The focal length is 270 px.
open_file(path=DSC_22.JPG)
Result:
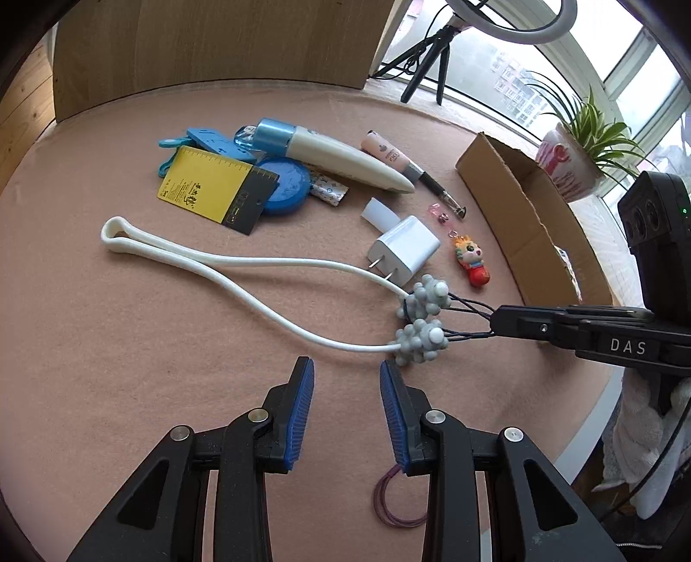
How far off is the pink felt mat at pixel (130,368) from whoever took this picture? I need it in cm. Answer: ~11.2 cm
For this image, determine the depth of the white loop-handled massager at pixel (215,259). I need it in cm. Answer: ~15.2 cm
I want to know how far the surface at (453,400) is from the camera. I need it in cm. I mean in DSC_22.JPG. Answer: ~16.7 cm
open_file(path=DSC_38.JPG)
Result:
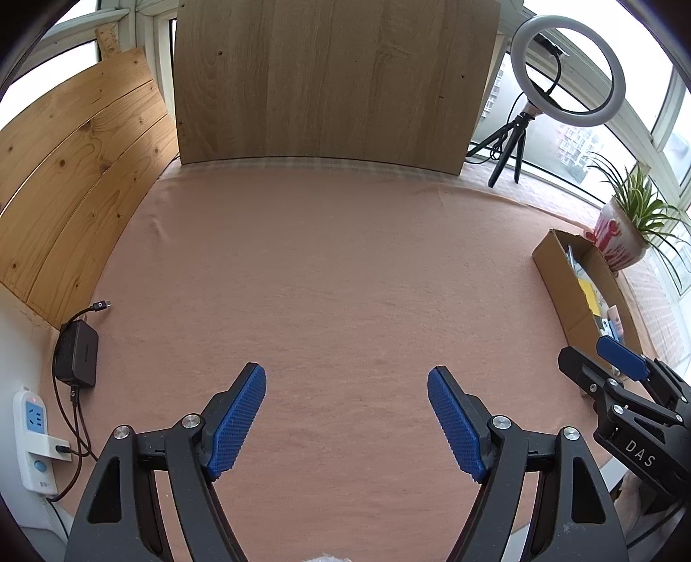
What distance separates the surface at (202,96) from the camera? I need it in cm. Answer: ~30.6 cm
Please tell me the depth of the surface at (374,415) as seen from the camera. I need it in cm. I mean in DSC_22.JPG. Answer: ~14.8 cm
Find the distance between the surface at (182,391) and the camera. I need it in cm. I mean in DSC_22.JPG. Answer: ~11.9 cm
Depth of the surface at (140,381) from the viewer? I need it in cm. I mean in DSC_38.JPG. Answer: ~19.2 cm
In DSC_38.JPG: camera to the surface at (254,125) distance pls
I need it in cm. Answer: ~36.8 cm
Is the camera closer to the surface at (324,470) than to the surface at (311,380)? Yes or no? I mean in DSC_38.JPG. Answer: Yes
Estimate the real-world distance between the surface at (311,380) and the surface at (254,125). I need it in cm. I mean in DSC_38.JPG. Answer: ~41.2 cm
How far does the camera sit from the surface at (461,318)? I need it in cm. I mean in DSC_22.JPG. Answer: ~19.9 cm
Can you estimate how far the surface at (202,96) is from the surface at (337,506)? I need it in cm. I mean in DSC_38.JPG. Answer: ~57.8 cm
